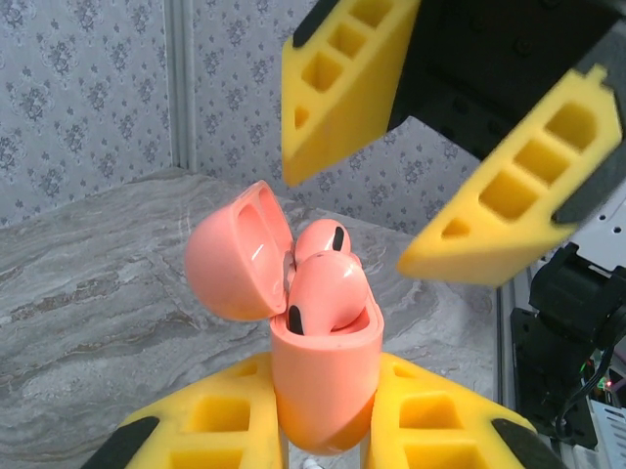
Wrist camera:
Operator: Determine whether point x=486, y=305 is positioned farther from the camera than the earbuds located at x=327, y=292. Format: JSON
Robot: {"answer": true}
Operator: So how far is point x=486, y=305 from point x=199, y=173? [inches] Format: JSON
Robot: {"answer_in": 25.0}
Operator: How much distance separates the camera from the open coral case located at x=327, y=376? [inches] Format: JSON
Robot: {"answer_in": 2.5}
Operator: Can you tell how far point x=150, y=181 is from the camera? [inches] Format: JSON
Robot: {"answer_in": 31.0}
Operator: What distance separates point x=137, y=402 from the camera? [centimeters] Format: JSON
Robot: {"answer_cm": 34.8}
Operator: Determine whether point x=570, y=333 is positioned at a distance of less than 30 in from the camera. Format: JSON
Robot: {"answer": true}
